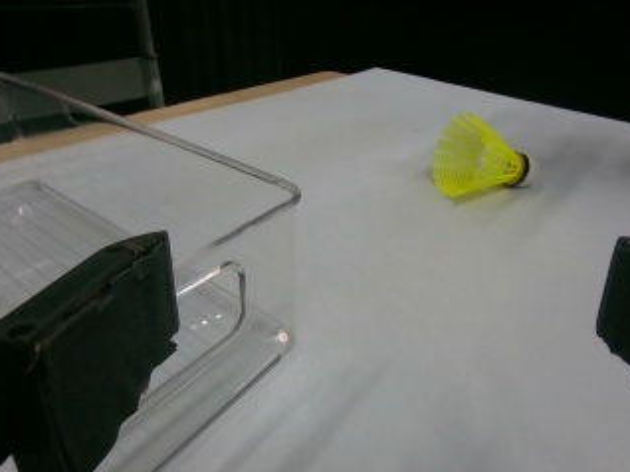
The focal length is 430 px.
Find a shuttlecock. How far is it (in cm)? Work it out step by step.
Position in the image: (476, 157)
Edges: (448, 195), (500, 135)
Apparent span = sqrt((500 - 448)^2 + (195 - 135)^2) = 79 px
True span ≈ 6.1 cm
Depth = focal length * true span / apparent span = 430 * 6.1 / 79 = 33.2 cm
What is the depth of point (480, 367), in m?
0.19
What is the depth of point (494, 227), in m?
0.30
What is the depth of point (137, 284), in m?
0.07
